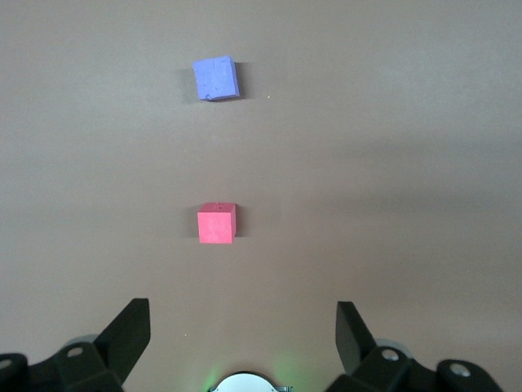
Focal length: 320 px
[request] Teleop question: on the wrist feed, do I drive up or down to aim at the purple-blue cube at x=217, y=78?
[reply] up
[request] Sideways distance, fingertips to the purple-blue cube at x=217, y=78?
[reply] 6.4 centimeters to the left
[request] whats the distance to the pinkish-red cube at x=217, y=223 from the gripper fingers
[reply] about 40.9 centimeters
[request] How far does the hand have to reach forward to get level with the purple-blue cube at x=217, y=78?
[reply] about 35.8 centimeters
